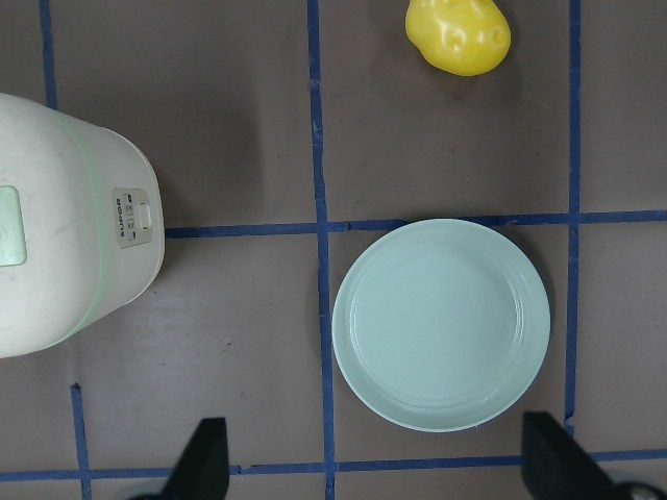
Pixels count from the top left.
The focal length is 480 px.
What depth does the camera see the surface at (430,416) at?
46.9 cm
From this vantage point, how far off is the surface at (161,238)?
42.6 cm
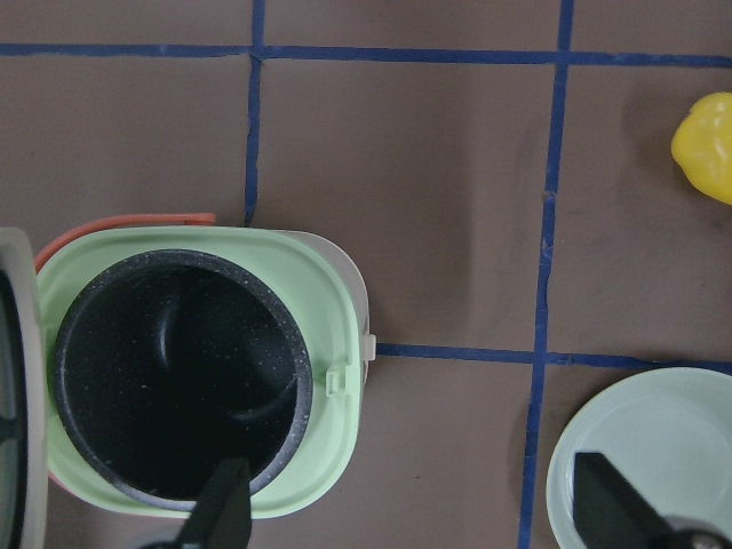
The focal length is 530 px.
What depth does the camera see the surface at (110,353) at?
32.9 cm
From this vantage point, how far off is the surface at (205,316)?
40.2 cm
